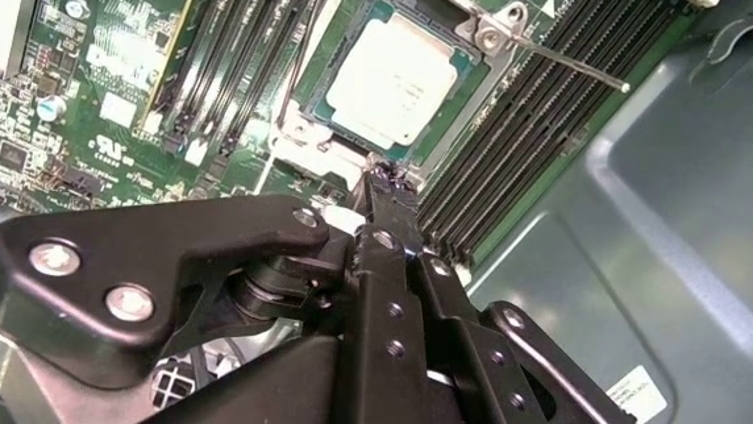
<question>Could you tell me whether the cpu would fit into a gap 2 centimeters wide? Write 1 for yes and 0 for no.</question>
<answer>0</answer>
